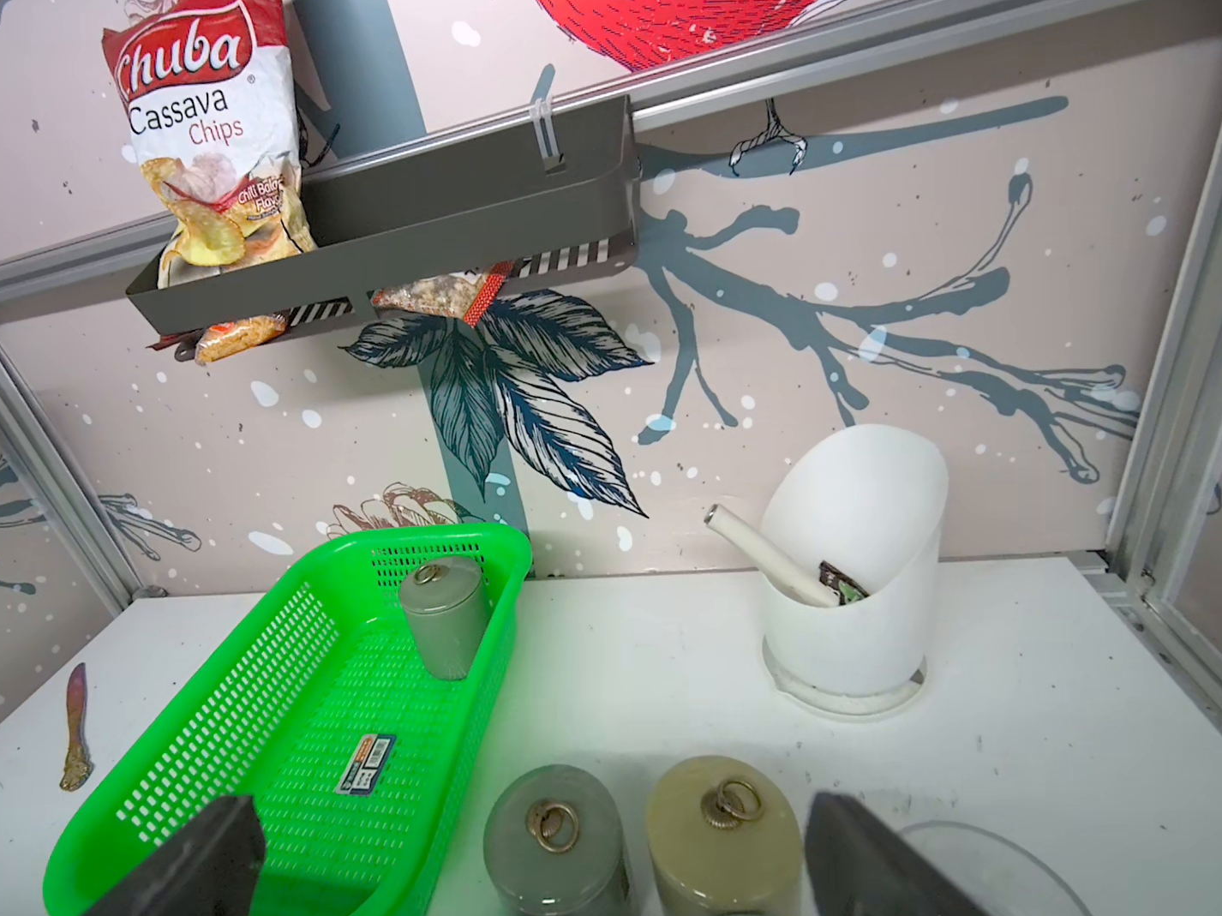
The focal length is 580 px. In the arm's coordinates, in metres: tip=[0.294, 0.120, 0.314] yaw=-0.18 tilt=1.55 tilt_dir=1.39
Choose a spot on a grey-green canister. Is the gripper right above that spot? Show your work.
Grey-green canister: pixel (555, 847)
Where the gripper would land: below the image
Error right in the image ≈ -0.026 m
Error up in the image ≈ 0.130 m
Image right, in the arm's axes = (cos(yaw), sin(yaw)) = (cos(-0.18), sin(-0.18)) = (0.984, -0.179)
Image up, in the arm's axes = (-sin(yaw), cos(yaw)) = (0.179, 0.984)
Move = error right · image right + error up · image up = -0.026 · (0.984, -0.179) + 0.130 · (0.179, 0.984) = (-0.002, 0.133) m
Target = tip + move = (0.294, 0.120) + (-0.002, 0.133) = (0.292, 0.253) m
Length of the move = √((-0.002)² + 0.133²) = 0.133 m
Lined up (within 0.02 m)? 0.133 ≥ 0.02, so no
